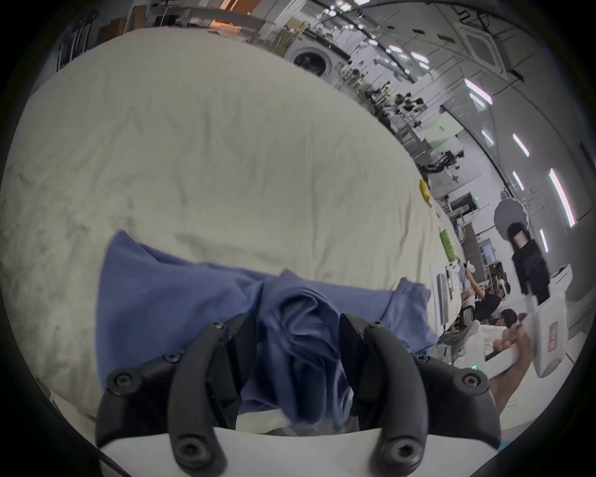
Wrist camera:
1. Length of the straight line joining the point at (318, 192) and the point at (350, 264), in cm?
11.4
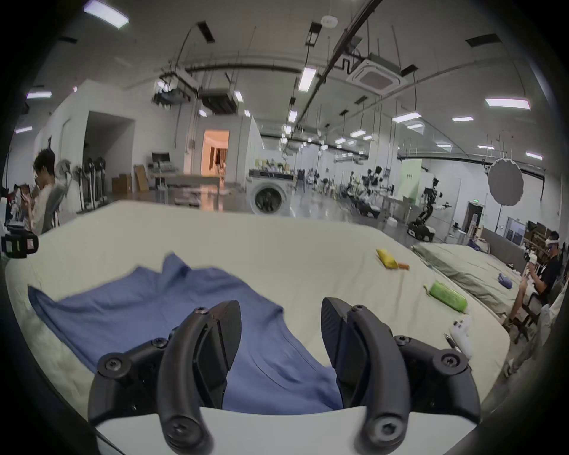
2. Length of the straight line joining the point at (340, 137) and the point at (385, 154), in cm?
293.7
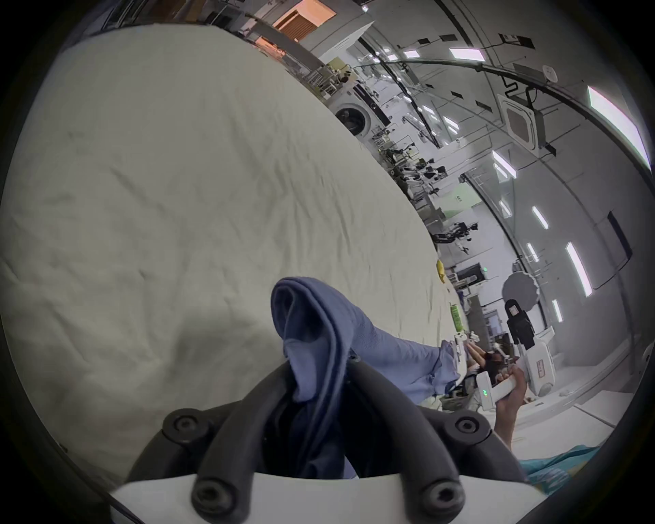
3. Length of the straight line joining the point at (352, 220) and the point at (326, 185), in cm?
8.3
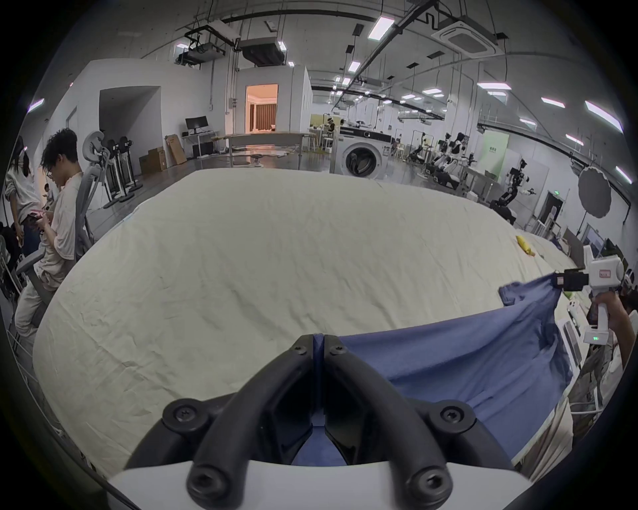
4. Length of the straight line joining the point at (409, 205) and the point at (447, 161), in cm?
503.0
